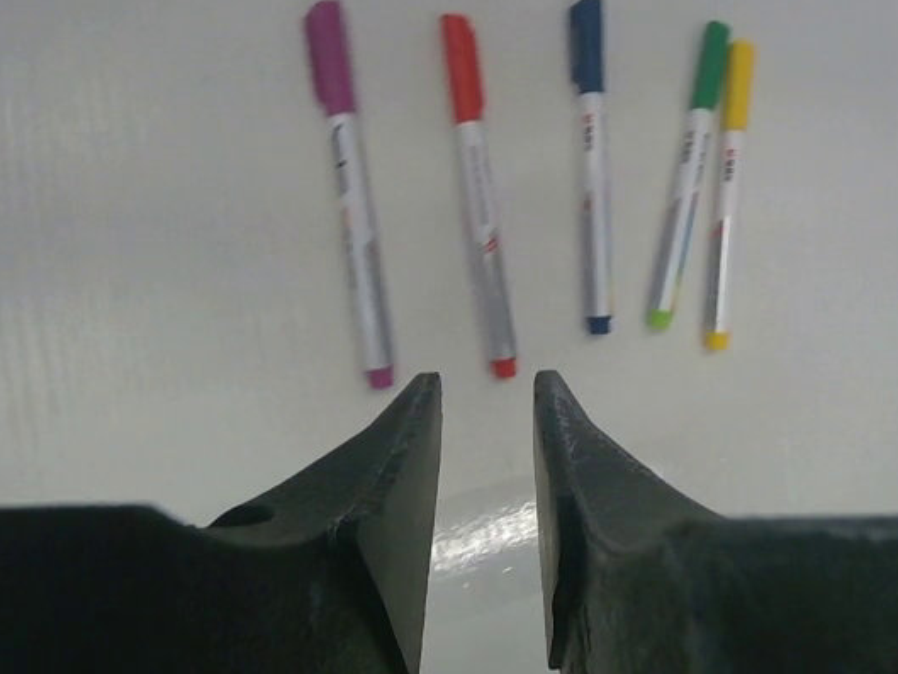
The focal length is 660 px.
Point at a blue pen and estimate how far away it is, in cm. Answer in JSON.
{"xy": [586, 14], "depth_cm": 27.3}
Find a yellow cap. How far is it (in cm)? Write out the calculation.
Pixel: (740, 55)
Endpoints: (734, 130), (743, 40)
Apparent size = sqrt((743 - 734)^2 + (130 - 40)^2) = 90 px
Actual size ≈ 4.2 cm
Depth = focal length * actual size / apparent size = 660 * 4.2 / 90 = 30.8 cm
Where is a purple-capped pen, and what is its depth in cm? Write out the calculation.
Pixel: (325, 29)
Endpoints: (320, 2), (382, 388)
Apparent size = sqrt((382 - 320)^2 + (388 - 2)^2) = 391 px
Actual size ≈ 14.1 cm
Depth = focal length * actual size / apparent size = 660 * 14.1 / 391 = 23.8 cm
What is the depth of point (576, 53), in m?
0.28
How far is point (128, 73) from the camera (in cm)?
22.0
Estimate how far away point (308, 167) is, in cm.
24.0
